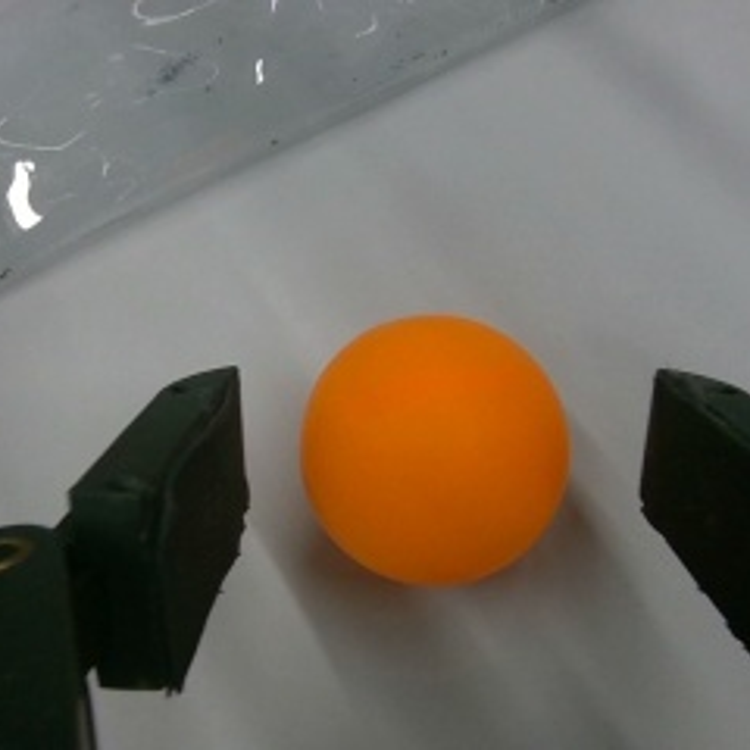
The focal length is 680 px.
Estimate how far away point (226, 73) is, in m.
0.16
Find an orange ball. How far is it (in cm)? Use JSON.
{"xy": [432, 426], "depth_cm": 8.6}
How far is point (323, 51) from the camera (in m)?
0.16
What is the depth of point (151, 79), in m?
0.16
